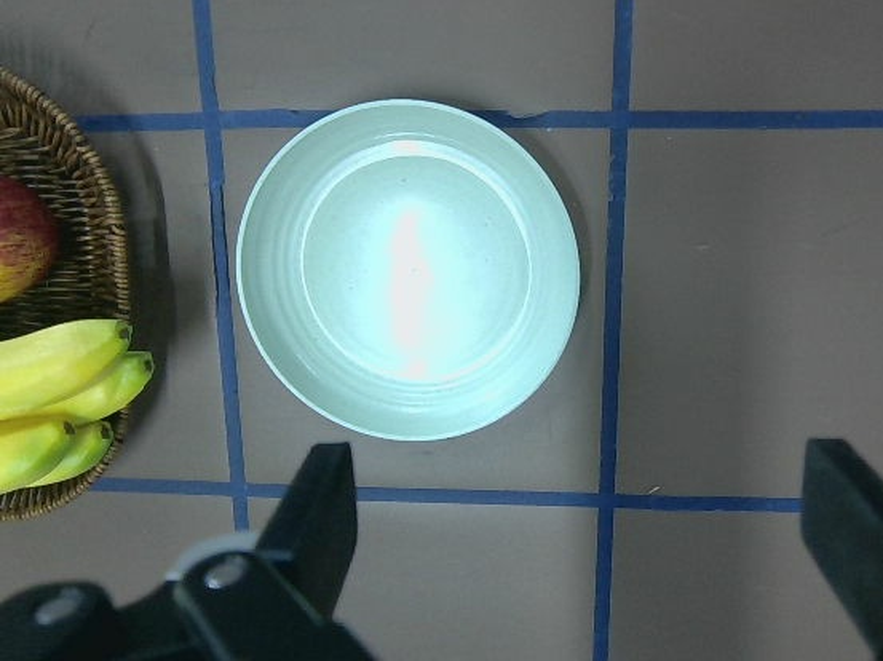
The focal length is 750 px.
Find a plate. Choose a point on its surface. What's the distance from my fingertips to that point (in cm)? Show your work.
Where the fingertips would meet: at (577, 457), depth ≈ 15.9 cm
Plate: at (406, 254), depth ≈ 43.8 cm
Ahead = object depth - fingertip depth = 43.8 - 15.9 = 27.9 cm
Right of the fingertips ≈ -8.0 cm
Down from the fingertips ≈ -5.1 cm
Distance = sqrt(ahead^2 + right^2 + down^2) = sqrt(27.9^2 + (-8.0)^2 + (-5.1)^2) = 29.5 cm
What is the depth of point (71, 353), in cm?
38.0
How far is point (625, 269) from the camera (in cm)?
43.8
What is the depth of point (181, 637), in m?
0.092
